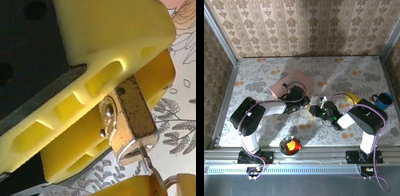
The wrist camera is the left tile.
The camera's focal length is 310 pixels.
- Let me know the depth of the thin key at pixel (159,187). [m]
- 0.093 m.
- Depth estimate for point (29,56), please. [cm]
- 7.6 cm.
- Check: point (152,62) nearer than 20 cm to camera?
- Yep.
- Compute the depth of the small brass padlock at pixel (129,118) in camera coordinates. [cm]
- 9.0 cm.
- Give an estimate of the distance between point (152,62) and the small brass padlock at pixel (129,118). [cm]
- 2.6 cm.
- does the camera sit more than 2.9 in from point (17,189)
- Yep.
